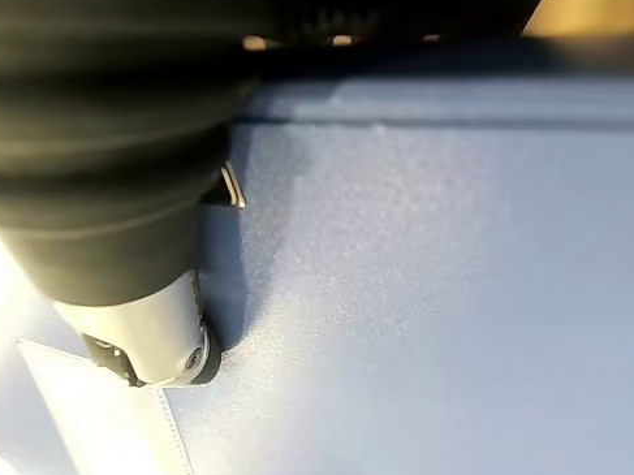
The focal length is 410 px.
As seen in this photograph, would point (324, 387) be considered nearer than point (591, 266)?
No

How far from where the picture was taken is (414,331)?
70 mm

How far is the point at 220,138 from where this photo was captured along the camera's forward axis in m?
0.060

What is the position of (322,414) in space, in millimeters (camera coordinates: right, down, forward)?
(1, 41, 94)

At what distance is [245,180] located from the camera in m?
0.068

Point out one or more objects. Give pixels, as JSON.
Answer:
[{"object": "blue cover", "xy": [457, 310]}]

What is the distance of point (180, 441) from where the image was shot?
138 mm

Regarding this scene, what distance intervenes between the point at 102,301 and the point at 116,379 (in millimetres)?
73

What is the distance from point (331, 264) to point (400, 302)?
0.51 inches

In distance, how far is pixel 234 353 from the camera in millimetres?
100

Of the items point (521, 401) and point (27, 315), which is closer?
point (521, 401)

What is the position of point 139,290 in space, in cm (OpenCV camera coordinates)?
(-2.9, 0.9, 6.6)

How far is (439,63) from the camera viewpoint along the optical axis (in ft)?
0.185

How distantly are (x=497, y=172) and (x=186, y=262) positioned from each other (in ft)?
0.164

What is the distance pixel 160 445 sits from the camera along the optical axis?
136 millimetres

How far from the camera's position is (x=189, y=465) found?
0.508 feet

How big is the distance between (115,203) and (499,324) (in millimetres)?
58

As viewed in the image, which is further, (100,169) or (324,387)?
(324,387)
